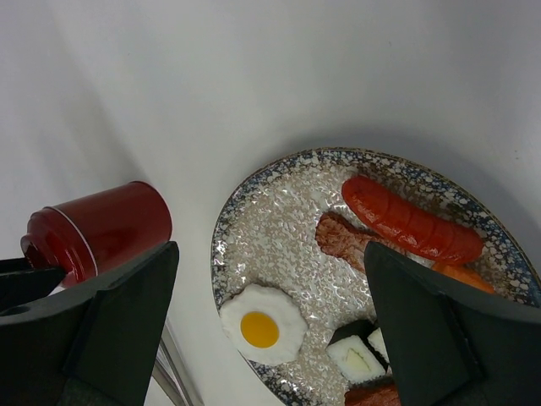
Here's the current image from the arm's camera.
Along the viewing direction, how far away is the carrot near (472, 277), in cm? 20.8 cm
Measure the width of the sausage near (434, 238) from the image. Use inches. 1.1 in
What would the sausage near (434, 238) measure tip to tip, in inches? 3.7 in
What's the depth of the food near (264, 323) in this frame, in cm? 31.8 cm
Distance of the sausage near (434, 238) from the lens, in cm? 20.7 cm
